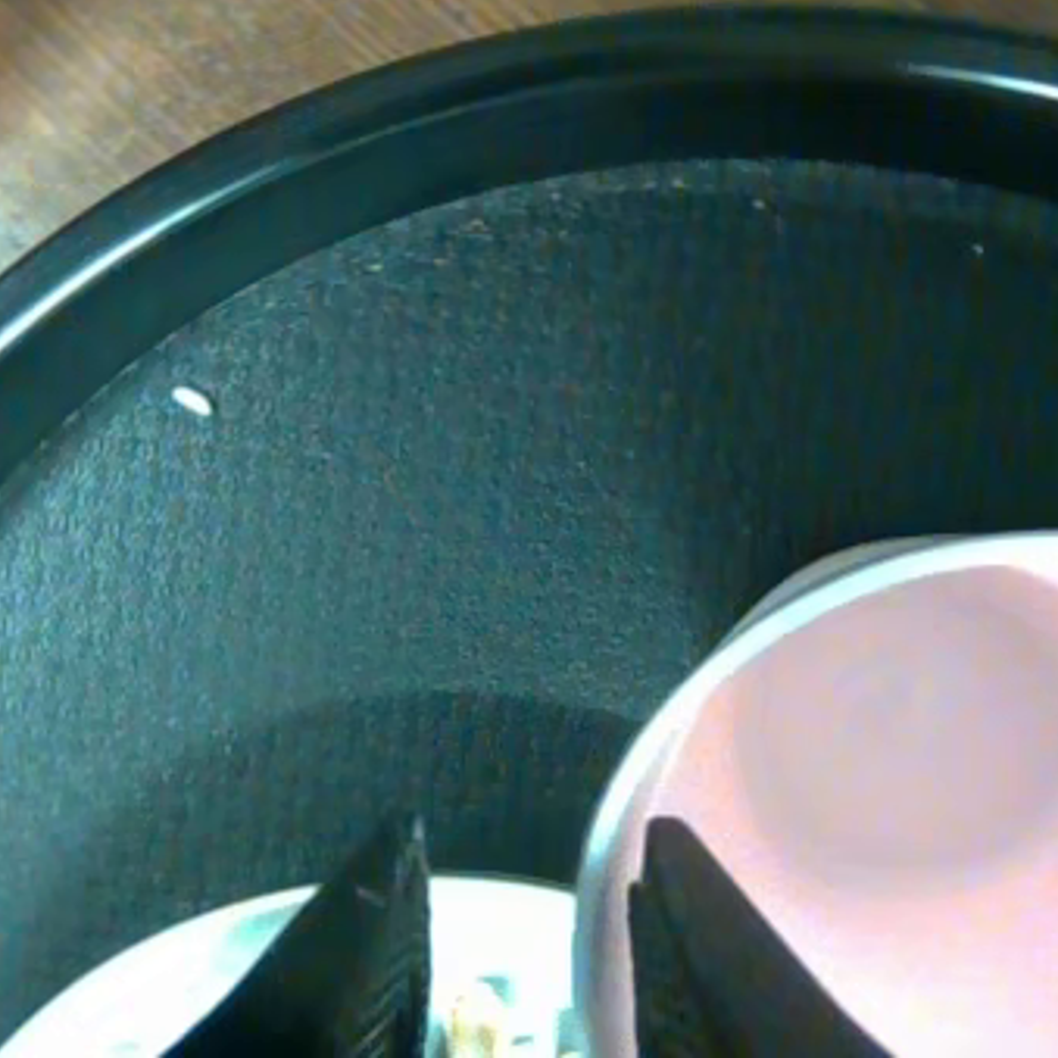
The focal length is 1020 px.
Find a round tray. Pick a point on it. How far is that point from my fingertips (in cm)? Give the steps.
Where the fingertips would meet: at (522, 864), depth ≈ 9.5 cm
Round tray: at (653, 304), depth ≈ 16.3 cm
Ahead = object depth - fingertip depth = 16.3 - 9.5 = 6.8 cm
Right of the fingertips ≈ 2.1 cm
Down from the fingertips ≈ -6.5 cm
Distance = √(ahead² + right² + down²) = √(6.8² + 2.1² + (-6.5)²) = 9.6 cm
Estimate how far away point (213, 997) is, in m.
0.168
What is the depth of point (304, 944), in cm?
6.7
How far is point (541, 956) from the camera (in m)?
0.161
